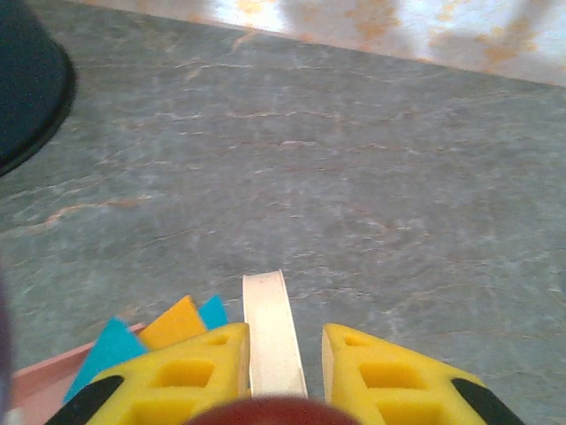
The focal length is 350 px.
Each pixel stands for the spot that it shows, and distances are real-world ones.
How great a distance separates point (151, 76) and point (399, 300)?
33.9cm

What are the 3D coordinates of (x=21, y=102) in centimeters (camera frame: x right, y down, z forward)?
(-23.4, -9.4, 30.2)

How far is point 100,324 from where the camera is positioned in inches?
10.28

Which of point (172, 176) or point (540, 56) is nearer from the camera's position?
point (172, 176)

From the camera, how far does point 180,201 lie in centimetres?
31.0

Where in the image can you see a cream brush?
[268, 319]

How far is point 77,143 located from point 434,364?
1.202 ft

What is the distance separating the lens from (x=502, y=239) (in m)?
0.303

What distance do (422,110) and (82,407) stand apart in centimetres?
38.5

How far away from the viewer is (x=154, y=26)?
1.359 ft

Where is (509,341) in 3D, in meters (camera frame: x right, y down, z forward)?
(0.173, 0.102, 0.265)

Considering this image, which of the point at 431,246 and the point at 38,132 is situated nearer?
the point at 431,246

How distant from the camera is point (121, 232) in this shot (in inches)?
11.62

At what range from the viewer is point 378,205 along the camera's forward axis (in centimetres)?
31.4

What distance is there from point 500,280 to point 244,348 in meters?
0.279

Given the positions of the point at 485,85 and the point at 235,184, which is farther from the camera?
the point at 485,85

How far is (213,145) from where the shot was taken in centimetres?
33.8

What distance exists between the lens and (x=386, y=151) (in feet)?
1.119
